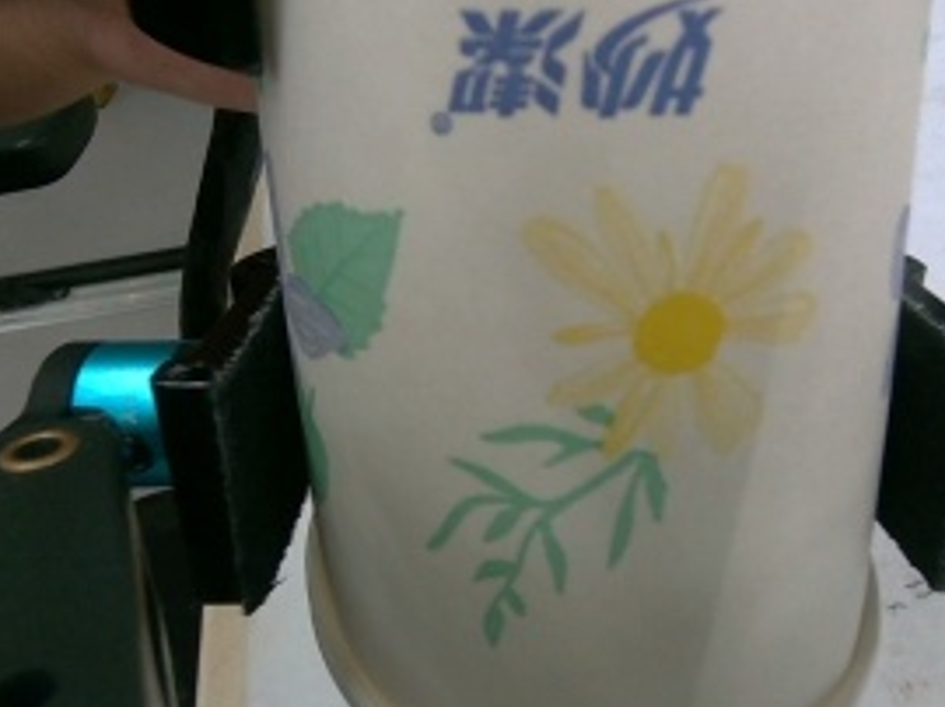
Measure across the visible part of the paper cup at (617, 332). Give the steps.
Physical size ≈ 5.8 cm
Endpoints: (292, 332), (890, 332)
Apparent size = 890 - 292 = 598 px
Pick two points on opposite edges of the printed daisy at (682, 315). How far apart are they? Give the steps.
Physical size ≈ 2.2 cm
Endpoints: (554, 337), (810, 294)
Apparent size = sqrt((810 - 554)^2 + (337 - 294)^2) = 260 px
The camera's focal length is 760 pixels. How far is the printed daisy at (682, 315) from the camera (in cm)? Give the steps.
Depth = focal length * physical size / apparent size = 760 * 2.2 / 260 = 6.4 cm
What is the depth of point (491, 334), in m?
0.065
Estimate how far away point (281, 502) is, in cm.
8.7
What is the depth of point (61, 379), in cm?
8.3
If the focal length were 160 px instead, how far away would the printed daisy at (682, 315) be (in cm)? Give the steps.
Depth = focal length * physical size / apparent size = 160 * 2.2 / 260 = 1.4 cm
